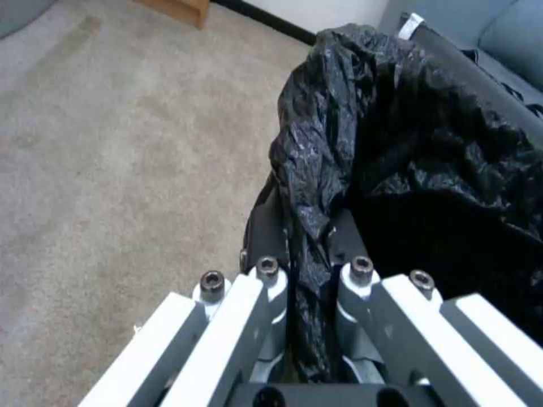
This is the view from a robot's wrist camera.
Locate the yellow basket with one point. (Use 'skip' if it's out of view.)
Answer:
skip
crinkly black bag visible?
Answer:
yes
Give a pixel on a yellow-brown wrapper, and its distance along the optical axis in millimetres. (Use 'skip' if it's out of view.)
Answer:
skip
